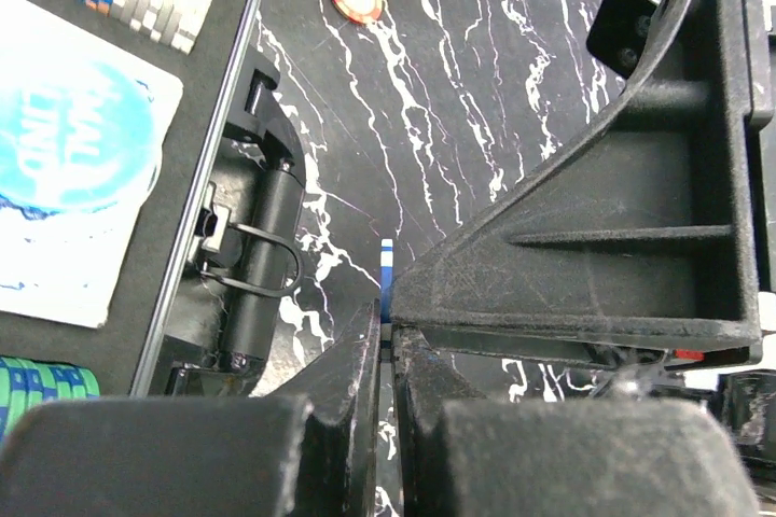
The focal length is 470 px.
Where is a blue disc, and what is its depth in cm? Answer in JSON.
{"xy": [50, 128], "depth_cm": 12.4}
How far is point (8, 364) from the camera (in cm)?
12.8
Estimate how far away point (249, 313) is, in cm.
20.4
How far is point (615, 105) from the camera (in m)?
0.118
